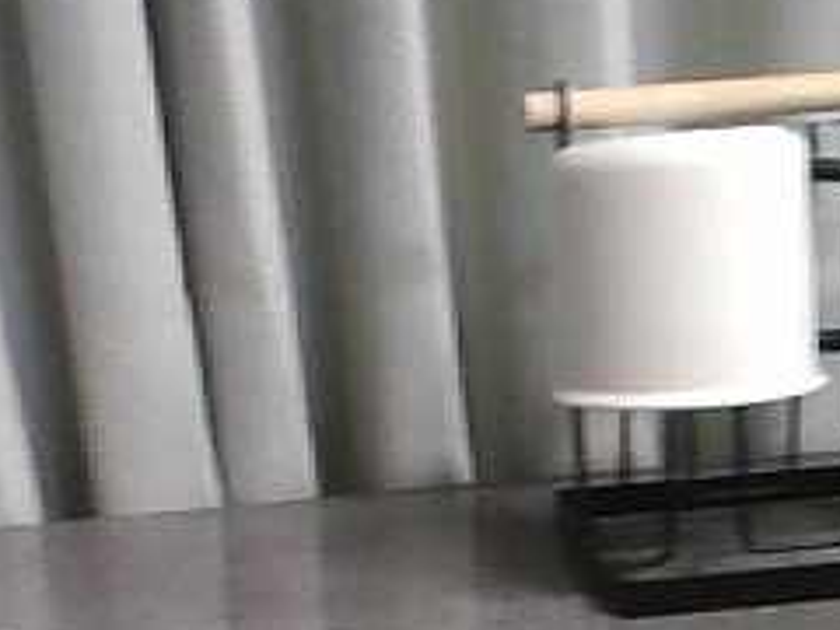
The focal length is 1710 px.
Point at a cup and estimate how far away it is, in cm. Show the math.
Location: (684, 225)
Opposite edges: (733, 127), (733, 404)
Apparent size = 404 − 127 = 277 px
Actual size ≈ 8.8 cm
Distance = focal length × actual size ÷ apparent size = 1710 × 8.8 ÷ 277 = 54.3 cm
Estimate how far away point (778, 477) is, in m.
0.724
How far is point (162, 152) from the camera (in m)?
0.740
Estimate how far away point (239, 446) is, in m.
0.785
